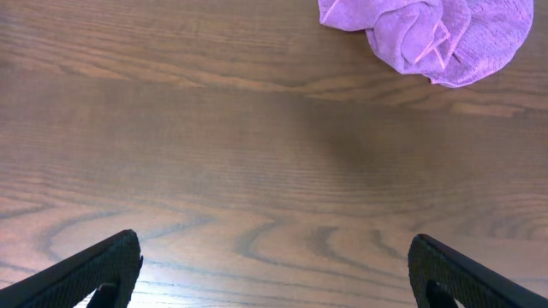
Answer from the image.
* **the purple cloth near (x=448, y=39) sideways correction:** 0.255 m to the right.
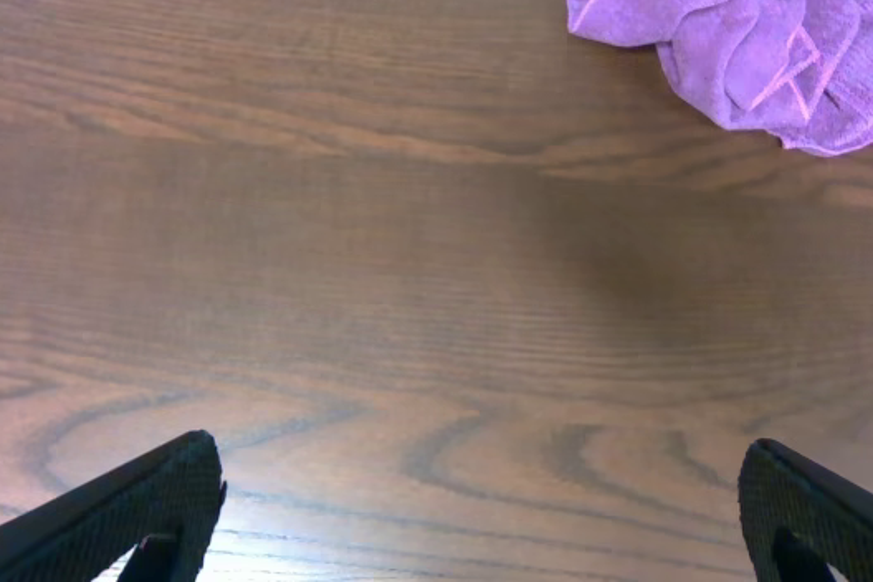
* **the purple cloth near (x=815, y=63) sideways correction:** 0.255 m to the right.
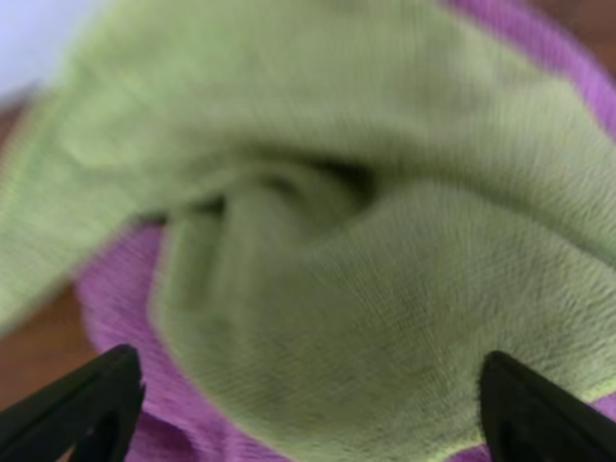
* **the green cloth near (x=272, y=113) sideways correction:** 0.014 m to the left.
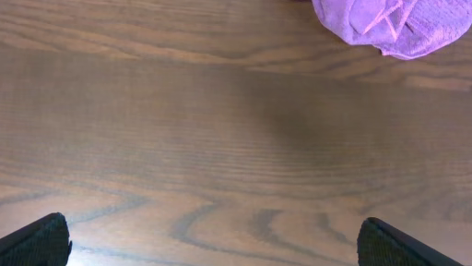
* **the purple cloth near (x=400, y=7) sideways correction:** 0.255 m to the right.
